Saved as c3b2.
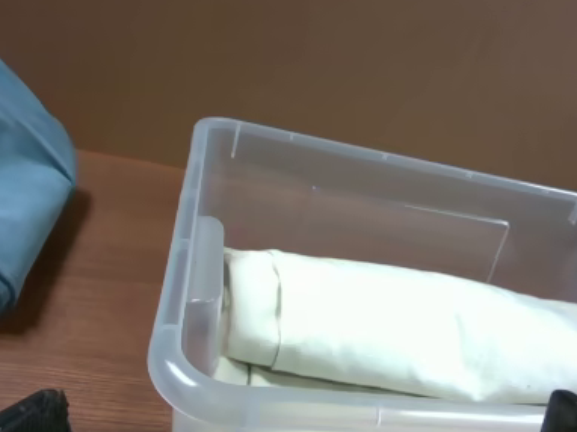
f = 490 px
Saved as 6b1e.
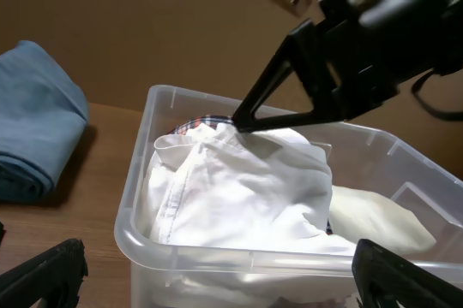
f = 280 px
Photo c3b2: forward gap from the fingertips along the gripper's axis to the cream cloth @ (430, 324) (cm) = 20
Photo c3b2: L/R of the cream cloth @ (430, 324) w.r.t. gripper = right
